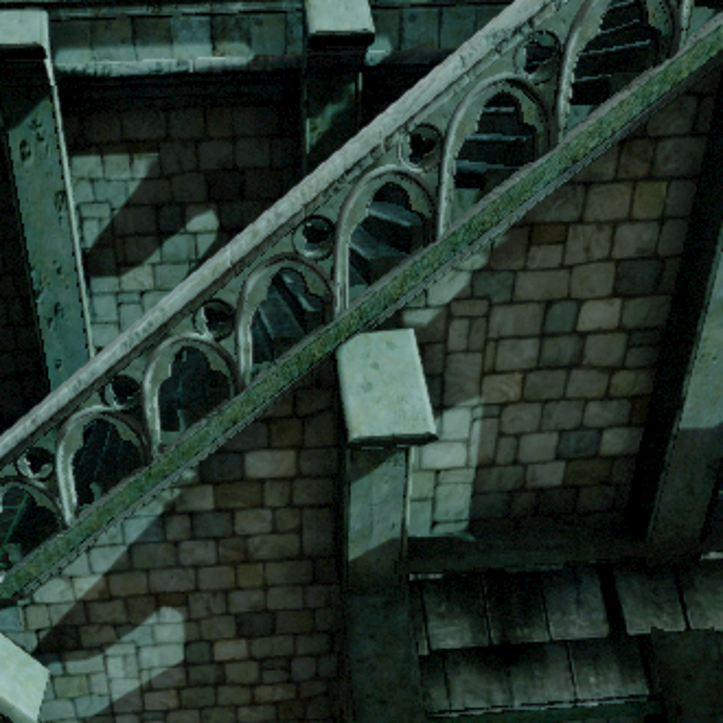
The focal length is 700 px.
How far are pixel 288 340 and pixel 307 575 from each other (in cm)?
262

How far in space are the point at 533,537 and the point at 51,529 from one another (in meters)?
5.04

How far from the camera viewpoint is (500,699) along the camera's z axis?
6.89 meters

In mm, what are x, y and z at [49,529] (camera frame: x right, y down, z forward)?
(-3196, 1705, 6612)

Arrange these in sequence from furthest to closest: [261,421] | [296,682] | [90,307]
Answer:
[90,307], [296,682], [261,421]

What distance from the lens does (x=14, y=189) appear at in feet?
25.2

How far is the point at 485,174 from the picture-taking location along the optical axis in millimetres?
6569

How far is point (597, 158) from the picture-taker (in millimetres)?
6714

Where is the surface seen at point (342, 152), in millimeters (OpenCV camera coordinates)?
(-205, -1660, 6064)

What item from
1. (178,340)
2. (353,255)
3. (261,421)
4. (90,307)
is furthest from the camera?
(90,307)

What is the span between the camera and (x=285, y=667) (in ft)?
25.2

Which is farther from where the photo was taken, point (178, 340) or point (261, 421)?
point (261, 421)

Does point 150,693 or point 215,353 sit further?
point 150,693

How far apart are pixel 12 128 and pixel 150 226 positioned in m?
1.78

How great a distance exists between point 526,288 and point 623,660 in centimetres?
388

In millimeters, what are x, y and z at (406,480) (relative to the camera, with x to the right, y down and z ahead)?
(397, 1167, 6773)

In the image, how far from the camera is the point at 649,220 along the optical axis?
6.98m

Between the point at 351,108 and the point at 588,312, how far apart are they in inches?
135

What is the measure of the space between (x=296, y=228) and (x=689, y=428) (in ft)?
13.8

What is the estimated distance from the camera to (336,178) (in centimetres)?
602

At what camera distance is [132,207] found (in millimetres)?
8266

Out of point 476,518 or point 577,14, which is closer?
point 577,14

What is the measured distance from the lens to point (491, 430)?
24.0ft
